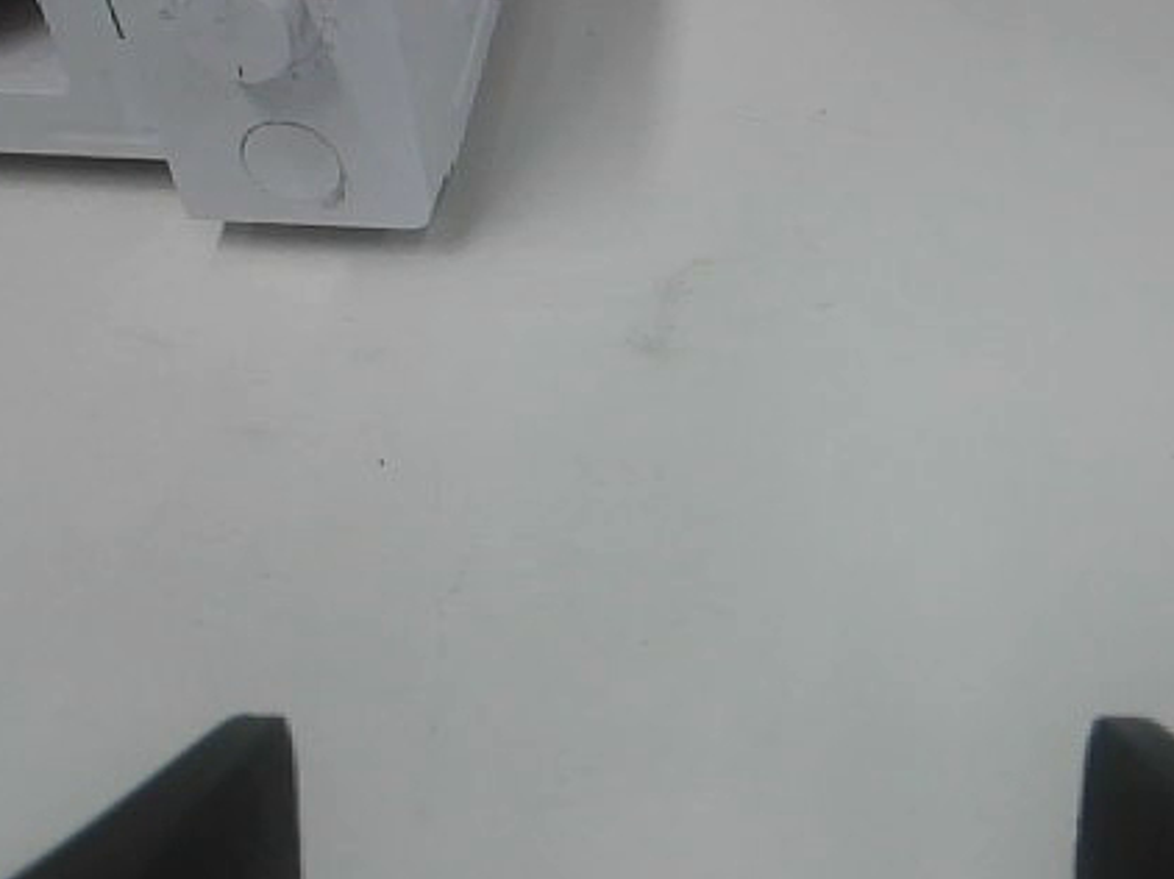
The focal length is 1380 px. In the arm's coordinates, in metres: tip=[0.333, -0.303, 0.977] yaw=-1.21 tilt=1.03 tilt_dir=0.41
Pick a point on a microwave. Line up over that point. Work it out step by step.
Microwave: at (360, 4)
Going straight down, the gripper lands: below the picture
Gap right in the picture ≈ -0.114 m
Gap up in the picture ≈ 0.342 m
Picture right, in the arm's axes = (cos(yaw), sin(yaw)) = (cos(-1.21), sin(-1.21)) = (0.353, -0.936)
Picture up, in the arm's axes = (-sin(yaw), cos(yaw)) = (0.936, 0.353)
Move = gap right × picture right + gap up × picture up = -0.114 × (0.353, -0.936) + 0.342 × (0.936, 0.353) = (0.280, 0.227) m
Target = tip + move = (0.333, -0.303) + (0.280, 0.227) = (0.613, -0.076) m
Distance to move = √(0.280² + 0.227²) = 0.360 m
Lined up before the move (within 0.02 m)? 0.360 ≥ 0.02, so no
